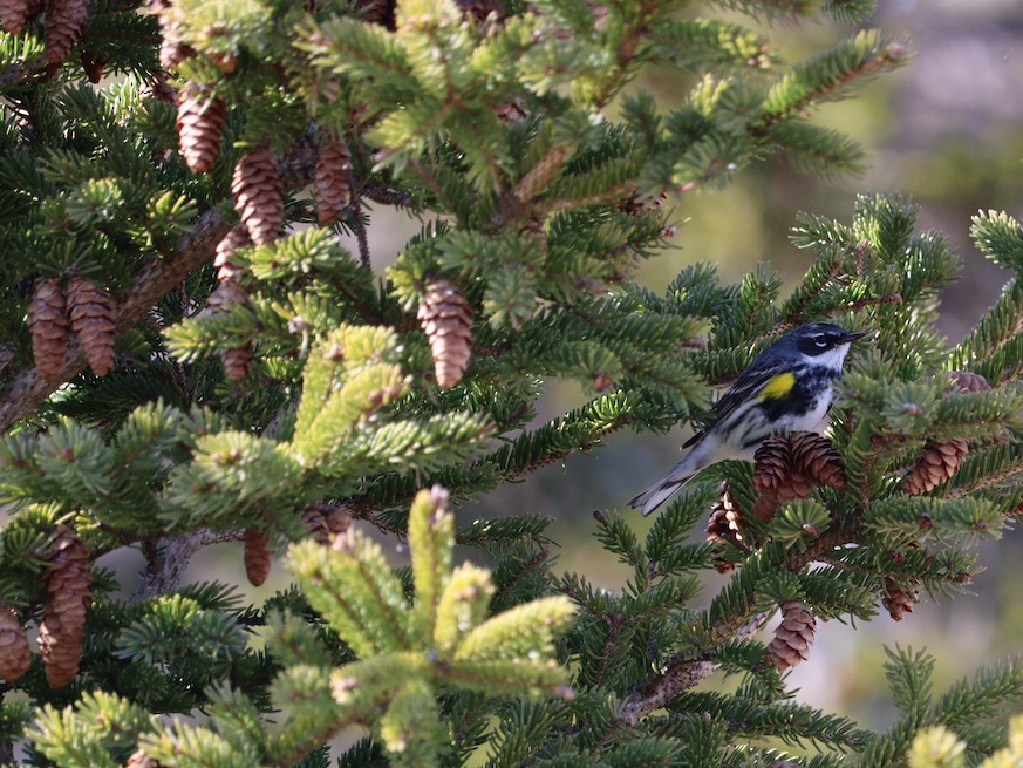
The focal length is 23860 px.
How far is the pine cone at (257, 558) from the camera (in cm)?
1098.3
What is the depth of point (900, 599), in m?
11.132
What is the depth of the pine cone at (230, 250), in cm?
1102.6
